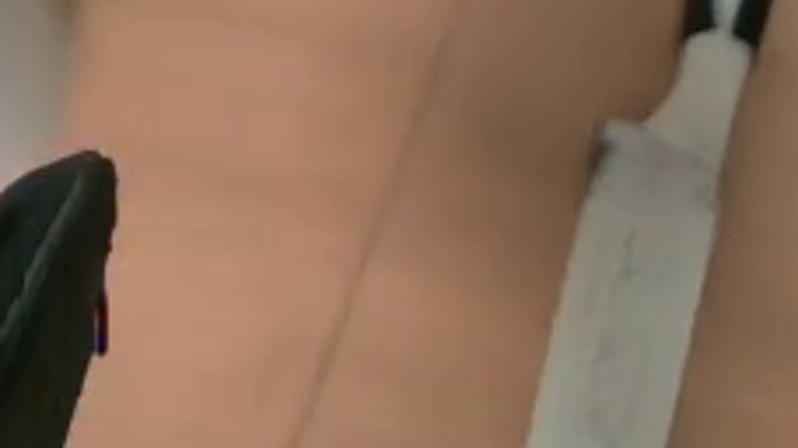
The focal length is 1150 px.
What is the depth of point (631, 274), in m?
0.346
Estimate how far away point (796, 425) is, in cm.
34.0
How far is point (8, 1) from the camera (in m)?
0.367
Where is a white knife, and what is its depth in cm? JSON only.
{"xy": [624, 316], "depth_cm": 34.2}
